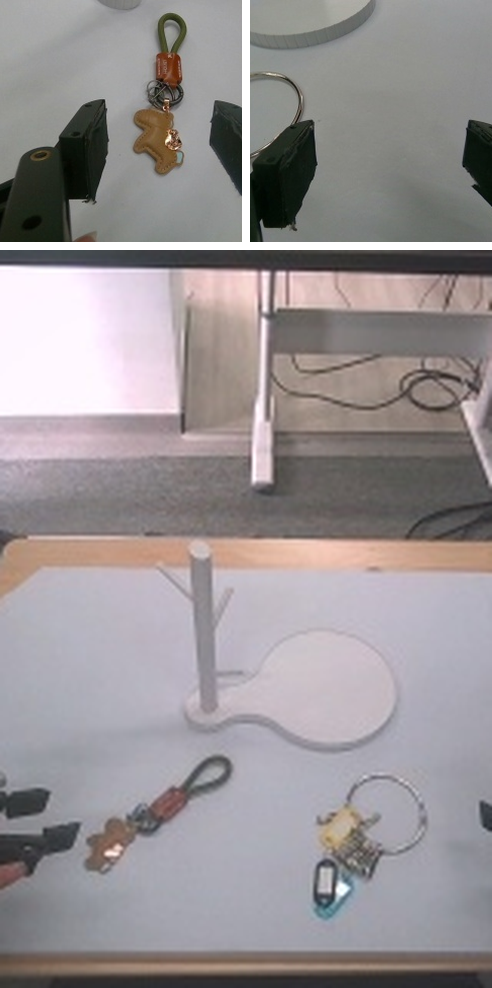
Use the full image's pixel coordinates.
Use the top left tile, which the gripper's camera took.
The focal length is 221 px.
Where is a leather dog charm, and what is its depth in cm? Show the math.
Pixel: (157, 139)
Edge pixels: (159, 111), (159, 172)
Apparent size = 172 - 111 = 61 px
True size ≈ 5.4 cm
Distance from the camera = focal length * true size / apparent size = 221 * 5.4 / 61 = 19.6 cm
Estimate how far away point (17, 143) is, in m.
0.164
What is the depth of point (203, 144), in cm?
19.8
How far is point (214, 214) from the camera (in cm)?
17.2
